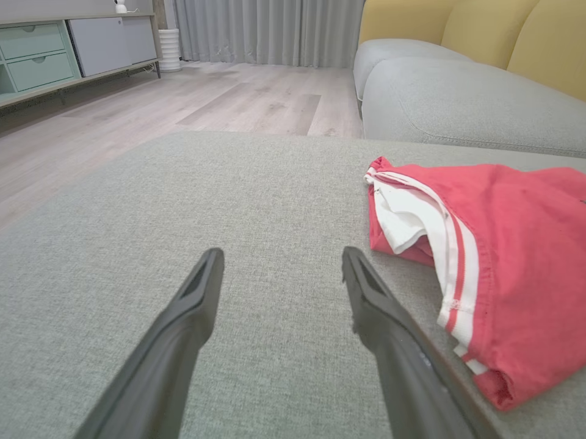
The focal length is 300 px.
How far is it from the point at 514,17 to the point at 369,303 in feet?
6.10

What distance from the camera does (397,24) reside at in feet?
7.78

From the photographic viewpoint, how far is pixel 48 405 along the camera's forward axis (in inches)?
5.17

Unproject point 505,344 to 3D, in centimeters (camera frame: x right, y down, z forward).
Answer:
(10.4, 6.2, 14.5)

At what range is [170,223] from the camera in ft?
0.79

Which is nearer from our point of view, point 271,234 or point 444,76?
point 271,234

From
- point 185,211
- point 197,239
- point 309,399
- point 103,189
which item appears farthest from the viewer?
point 103,189

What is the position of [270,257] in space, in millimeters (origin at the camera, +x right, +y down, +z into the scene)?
(-16, 27, 208)

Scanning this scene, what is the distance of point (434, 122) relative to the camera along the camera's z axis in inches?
24.37

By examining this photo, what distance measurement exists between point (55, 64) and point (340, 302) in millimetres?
2182

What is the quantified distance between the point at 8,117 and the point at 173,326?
92.32 inches

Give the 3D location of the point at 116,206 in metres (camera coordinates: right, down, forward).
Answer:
(-0.162, -0.012, 0.268)

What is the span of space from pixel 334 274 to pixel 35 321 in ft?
0.61

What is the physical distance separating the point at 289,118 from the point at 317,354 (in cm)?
174.1

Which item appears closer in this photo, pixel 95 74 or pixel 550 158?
pixel 550 158

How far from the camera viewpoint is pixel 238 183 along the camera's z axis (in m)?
0.30

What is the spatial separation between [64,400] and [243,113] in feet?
6.05

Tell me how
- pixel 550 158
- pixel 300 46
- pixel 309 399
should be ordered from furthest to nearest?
pixel 300 46 → pixel 550 158 → pixel 309 399

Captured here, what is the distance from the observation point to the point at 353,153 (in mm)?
365

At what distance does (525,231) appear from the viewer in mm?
184

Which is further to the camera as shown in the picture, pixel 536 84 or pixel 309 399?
pixel 536 84

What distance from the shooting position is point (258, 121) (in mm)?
1703

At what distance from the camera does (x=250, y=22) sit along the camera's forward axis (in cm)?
323.3
